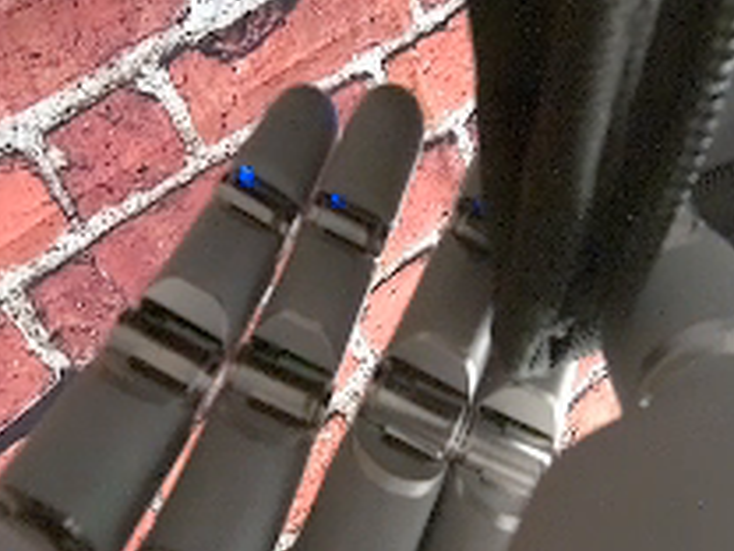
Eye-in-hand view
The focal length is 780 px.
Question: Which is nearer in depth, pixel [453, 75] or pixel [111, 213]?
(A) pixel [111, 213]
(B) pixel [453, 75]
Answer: A

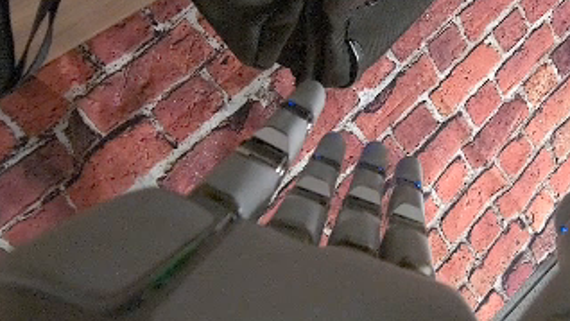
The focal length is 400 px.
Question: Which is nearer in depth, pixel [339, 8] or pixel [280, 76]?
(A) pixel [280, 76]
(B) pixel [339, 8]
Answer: B

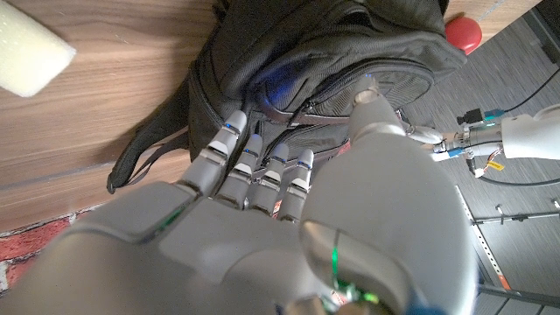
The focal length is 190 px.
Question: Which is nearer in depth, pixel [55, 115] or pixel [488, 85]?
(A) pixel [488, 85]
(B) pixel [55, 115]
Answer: B

